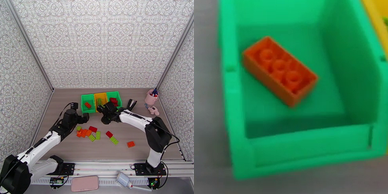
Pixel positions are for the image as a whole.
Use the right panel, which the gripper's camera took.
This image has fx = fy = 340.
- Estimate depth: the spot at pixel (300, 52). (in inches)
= 13.1
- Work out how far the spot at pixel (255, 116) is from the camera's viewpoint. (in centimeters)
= 28.5
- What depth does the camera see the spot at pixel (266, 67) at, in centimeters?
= 29.7
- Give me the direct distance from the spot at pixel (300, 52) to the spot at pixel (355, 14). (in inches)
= 3.2
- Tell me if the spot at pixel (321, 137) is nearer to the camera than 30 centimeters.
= yes
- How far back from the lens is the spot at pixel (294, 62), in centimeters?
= 29.8
